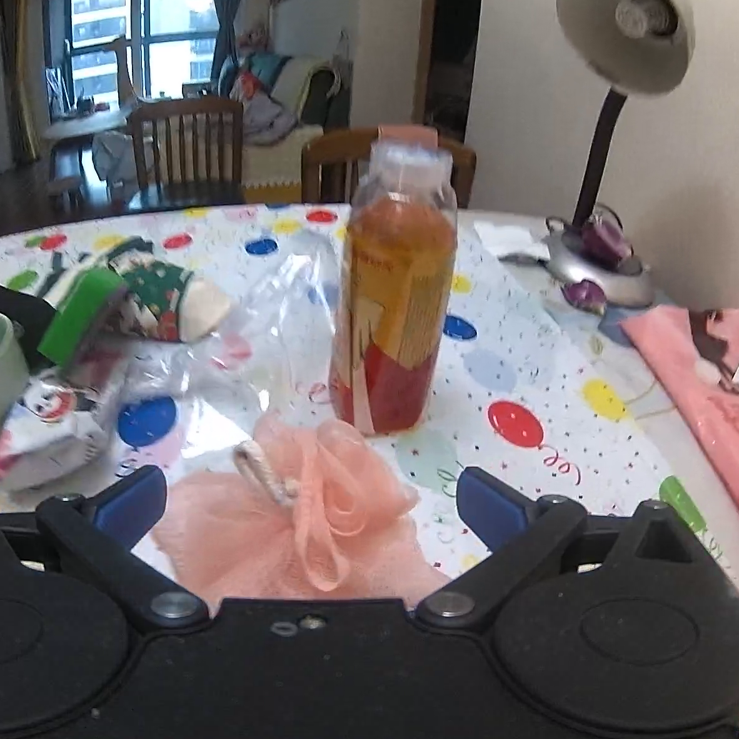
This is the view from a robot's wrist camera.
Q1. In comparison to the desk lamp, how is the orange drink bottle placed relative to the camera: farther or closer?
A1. closer

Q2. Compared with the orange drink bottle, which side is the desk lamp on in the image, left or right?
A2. right

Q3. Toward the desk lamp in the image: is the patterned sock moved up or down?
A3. up

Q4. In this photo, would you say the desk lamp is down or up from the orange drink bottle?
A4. up

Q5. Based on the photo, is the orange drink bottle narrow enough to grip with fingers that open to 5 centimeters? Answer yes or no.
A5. no

